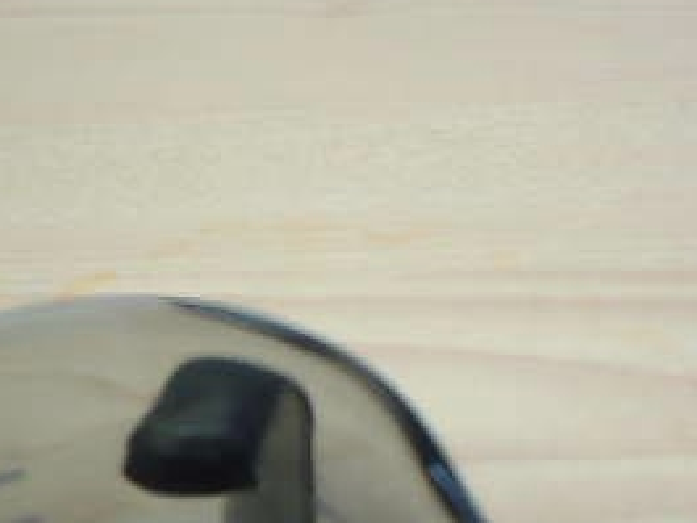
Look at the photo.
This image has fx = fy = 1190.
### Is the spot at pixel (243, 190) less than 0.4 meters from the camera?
Yes.

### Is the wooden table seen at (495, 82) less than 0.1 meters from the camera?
No.

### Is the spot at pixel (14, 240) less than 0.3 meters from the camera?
Yes.

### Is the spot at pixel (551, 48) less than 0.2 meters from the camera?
No.

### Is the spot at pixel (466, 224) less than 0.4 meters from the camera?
Yes.

